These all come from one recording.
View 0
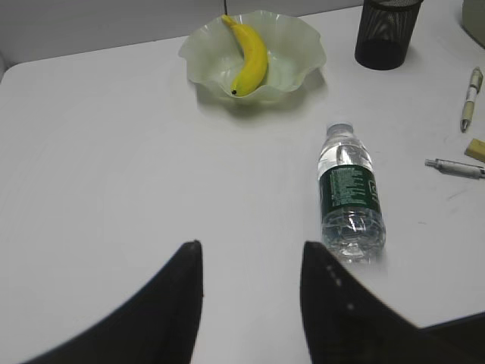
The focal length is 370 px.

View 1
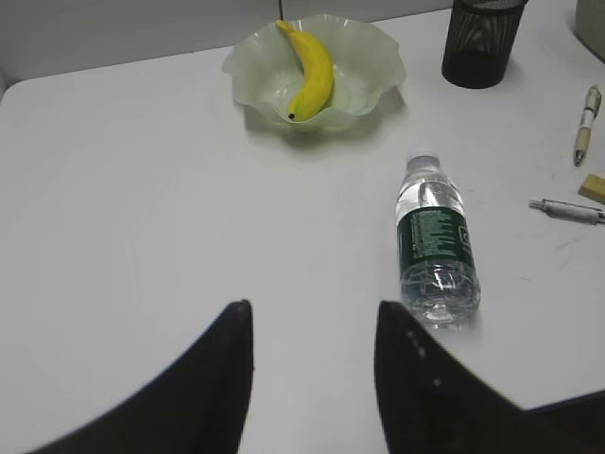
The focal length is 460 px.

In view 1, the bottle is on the right.
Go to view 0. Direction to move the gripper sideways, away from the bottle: left.
